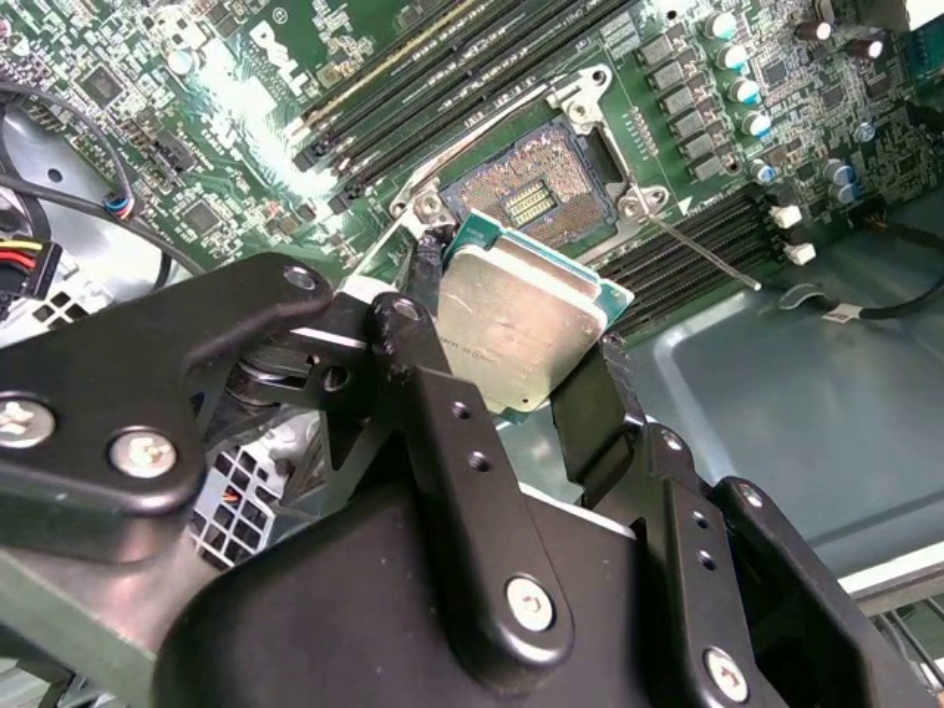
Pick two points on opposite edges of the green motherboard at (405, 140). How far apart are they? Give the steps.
True size ≈ 33.1 cm
Endpoints: (115, 140), (928, 140)
Size in pixels = 928 − 115 = 813 px
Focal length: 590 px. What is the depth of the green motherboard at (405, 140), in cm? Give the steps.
Depth = focal length × true size ÷ size in pixels = 590 × 33.1 ÷ 813 = 24.0 cm
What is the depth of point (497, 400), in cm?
16.0
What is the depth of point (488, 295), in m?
0.144
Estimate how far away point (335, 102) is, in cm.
21.0
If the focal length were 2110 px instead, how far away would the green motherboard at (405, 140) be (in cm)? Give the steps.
Depth = focal length × true size ÷ size in pixels = 2110 × 33.1 ÷ 813 = 85.9 cm
